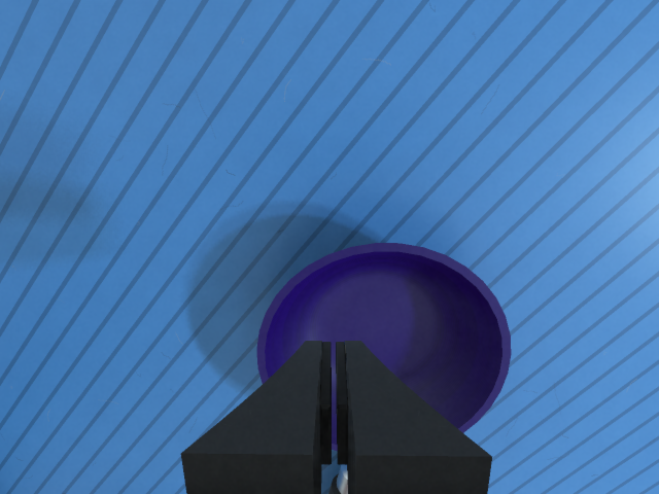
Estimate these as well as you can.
[request] Quick check: the bowl seen at column 399, row 323 or the spot at pixel column 130, row 253, which is closer to the claw?
[reply] the bowl seen at column 399, row 323
[request] How far forward of the tool tip is the spot at pixel column 165, row 450, along the tool axis?
[reply] 3.2 inches
[request] The spot at pixel column 246, row 259: how far in front of the fingers, along the direction the hand points?
[reply] 3.0 inches
[request] Looking at this wrist-camera photo, should the end effector go up or down to be pointed right at the spot at pixel column 165, row 450?
[reply] down
[request] gripper axis vs the spot at pixel column 246, row 259: inside 2 inches?
[reply] yes
[request] what's the side-to-side gap from the fingers to the spot at pixel column 165, row 450
[reply] 3.3 inches left
